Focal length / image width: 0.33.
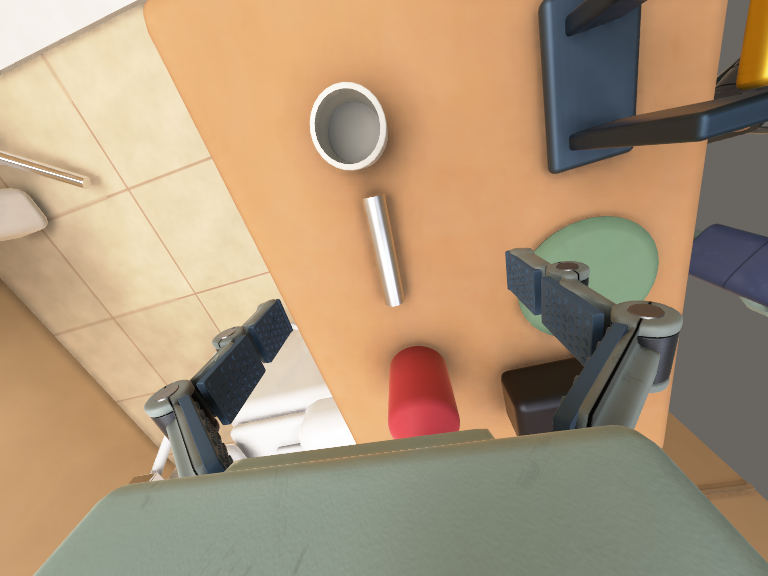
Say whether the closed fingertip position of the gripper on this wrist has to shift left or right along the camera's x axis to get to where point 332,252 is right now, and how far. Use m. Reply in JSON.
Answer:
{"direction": "left", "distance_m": 0.053}

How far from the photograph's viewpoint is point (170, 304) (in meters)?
1.23

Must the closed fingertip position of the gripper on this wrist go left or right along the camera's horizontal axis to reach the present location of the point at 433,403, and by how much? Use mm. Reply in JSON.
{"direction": "right", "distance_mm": 37}

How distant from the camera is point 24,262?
1.17m

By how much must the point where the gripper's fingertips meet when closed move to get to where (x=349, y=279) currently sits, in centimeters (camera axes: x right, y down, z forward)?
(-3.8, -1.2, 10.1)

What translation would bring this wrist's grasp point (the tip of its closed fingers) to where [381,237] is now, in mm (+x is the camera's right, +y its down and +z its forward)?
(-6, -46, 62)

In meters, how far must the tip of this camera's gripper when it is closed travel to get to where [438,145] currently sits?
0.13

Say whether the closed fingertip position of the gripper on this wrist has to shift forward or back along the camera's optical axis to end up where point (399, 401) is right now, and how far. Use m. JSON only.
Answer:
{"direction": "forward", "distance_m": 0.068}

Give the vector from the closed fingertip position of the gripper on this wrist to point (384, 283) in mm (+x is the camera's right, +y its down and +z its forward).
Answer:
(-4, -7, 81)

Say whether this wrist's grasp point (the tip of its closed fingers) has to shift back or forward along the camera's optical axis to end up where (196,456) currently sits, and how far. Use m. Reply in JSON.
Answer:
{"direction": "back", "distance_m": 0.095}

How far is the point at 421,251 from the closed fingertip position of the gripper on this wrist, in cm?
9.9

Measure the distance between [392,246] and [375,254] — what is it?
1.7cm

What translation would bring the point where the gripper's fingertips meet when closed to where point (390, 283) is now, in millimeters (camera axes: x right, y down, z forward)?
(2, -7, 80)

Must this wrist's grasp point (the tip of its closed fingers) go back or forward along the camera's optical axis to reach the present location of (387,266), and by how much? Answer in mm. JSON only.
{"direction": "forward", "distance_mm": 73}

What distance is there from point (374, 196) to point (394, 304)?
98 mm

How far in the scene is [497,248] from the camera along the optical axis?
0.25 meters

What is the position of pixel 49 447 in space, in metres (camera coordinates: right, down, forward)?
(-1.483, 0.707, 1.219)

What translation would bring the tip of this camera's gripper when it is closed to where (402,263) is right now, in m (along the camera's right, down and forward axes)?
(0.014, -0.027, 0.092)

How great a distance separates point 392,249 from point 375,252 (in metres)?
0.01

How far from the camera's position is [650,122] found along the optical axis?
5.47 inches
